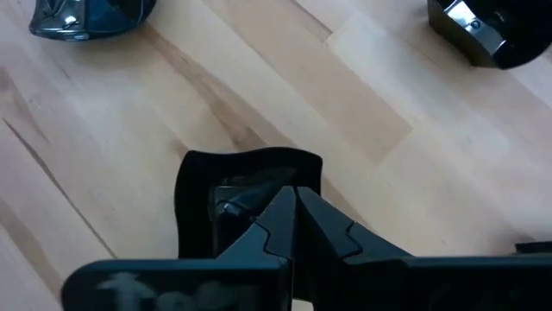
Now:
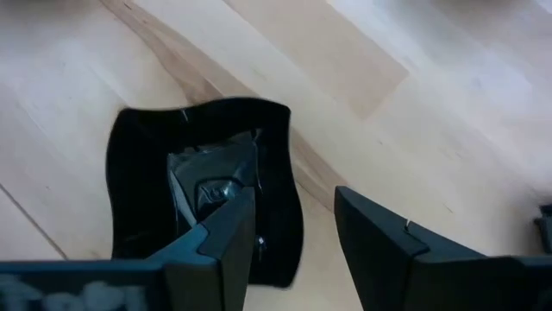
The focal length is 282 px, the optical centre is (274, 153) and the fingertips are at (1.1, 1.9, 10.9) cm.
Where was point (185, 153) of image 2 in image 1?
[234, 186]
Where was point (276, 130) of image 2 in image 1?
[310, 173]
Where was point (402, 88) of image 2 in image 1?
[407, 141]
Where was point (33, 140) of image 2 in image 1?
[103, 169]
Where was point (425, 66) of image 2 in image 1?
[427, 124]
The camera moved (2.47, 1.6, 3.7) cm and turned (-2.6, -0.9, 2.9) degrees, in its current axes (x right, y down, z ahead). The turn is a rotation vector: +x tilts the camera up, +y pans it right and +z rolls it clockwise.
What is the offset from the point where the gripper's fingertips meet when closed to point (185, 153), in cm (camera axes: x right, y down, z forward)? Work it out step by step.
In image 1: (234, 186)
Lens distortion: small
With the camera's turn undone = (234, 186) rotated by (2.6, 0.9, -2.9) degrees = (240, 175)
Parallax in x = 240 − 185 = 55 px
Pixels from centre = 240 − 274 = -34 px
Depth = (focal length × move right − pixels from centre × move ahead) / parallax = (282 × 2.47 − (-34) × 3.7) / 55 = (696.54 − (-125.8)) / 55 = 822.34 / 55 = 15.0 cm
Right of the camera = (x − centre x) × depth / focal length = (185 − 274) × 15.0 / 282 = -4.7 cm
Down from the camera = (y − centre y) × depth / focal length = (153 − 153) × 15.0 / 282 = 0.0 cm
From the fingertips = (right, down, depth) − fingertips = (-4.7, 0.0, 15.0) − (1.1, 1.9, 10.9) = (-5.8, -1.9, 4.1) cm
If I closed now, would that point be between the fingertips? no
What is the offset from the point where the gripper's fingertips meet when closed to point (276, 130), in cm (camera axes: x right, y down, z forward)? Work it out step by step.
In image 1: (310, 173)
Lens distortion: small
With the camera's turn undone = (310, 173) rotated by (2.6, 0.9, -2.9) degrees = (315, 158)
Parallax in x = 315 − 276 = 39 px
Pixels from centre = 315 − 274 = 41 px
Depth = (focal length × move right − pixels from centre × move ahead) / parallax = (282 × 2.47 − 41 × 3.7) / 39 = (696.54 − 151.7) / 39 = 544.84 / 39 = 14.0 cm
Right of the camera = (x − centre x) × depth / focal length = (276 − 274) × 14.0 / 282 = 0.1 cm
Down from the camera = (y − centre y) × depth / focal length = (130 − 153) × 14.0 / 282 = -1.1 cm
From the fingertips = (right, down, depth) − fingertips = (0.1, -1.1, 14.0) − (1.1, 1.9, 10.9) = (-1.0, -3.0, 3.1) cm
If I closed now, would that point be between the fingertips? no
